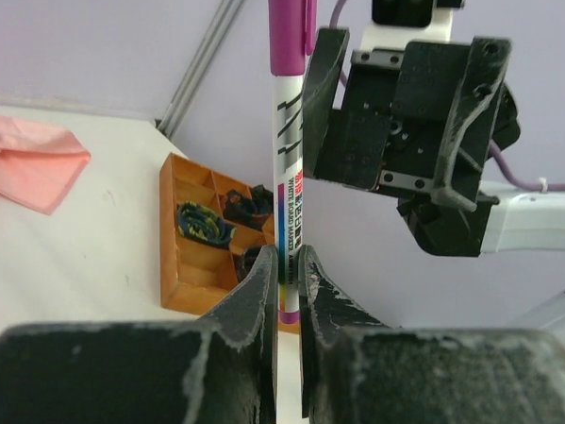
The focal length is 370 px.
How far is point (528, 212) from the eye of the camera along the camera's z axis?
31.6 cm

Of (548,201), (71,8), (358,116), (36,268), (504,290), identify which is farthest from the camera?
(504,290)

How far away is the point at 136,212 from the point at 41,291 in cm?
21.2

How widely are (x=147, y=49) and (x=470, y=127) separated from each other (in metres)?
0.725

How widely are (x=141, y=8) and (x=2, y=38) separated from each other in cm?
23.3

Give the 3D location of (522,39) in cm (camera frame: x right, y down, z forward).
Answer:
(40.6, -29.3, 59.8)

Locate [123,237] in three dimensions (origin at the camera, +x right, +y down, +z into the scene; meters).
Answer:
(-0.224, 0.036, 0.524)

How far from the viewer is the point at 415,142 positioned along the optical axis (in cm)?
23.8

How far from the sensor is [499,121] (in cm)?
28.4

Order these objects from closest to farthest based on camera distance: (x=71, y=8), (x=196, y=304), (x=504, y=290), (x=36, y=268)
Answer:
(x=36, y=268), (x=196, y=304), (x=71, y=8), (x=504, y=290)

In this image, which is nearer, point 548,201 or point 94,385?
point 94,385

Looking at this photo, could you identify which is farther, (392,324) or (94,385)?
(392,324)

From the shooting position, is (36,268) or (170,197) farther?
(170,197)

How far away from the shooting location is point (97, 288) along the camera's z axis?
0.432 metres

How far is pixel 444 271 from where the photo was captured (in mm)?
726

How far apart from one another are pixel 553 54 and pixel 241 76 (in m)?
0.604

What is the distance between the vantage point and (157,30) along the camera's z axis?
0.740 meters

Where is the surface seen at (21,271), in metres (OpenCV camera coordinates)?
(-0.275, 0.063, 0.395)

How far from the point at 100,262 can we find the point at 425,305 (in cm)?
61.1

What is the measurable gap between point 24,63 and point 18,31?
5.2 cm

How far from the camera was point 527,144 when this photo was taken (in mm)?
620

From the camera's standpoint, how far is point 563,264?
2.108ft

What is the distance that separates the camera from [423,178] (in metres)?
0.229
